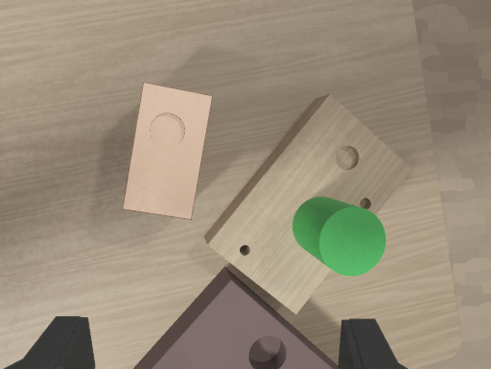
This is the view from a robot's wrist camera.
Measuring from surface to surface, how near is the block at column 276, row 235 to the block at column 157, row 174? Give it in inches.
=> 0.8 in.
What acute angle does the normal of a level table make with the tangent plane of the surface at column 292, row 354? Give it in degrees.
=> 90°.
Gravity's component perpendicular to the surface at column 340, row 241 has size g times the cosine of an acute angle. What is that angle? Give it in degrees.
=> 0°.
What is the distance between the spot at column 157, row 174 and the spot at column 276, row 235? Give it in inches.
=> 3.4 in.
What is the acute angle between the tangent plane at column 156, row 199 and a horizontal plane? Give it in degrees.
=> 0°.
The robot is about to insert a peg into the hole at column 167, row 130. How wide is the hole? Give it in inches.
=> 0.7 in.
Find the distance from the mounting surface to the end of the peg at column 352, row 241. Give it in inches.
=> 2.0 in.
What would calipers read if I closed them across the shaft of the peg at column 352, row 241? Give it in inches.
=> 1.4 in.
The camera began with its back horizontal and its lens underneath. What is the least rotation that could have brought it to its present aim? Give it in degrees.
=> 10°.
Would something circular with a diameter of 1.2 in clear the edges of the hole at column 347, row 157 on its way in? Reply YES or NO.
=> NO.
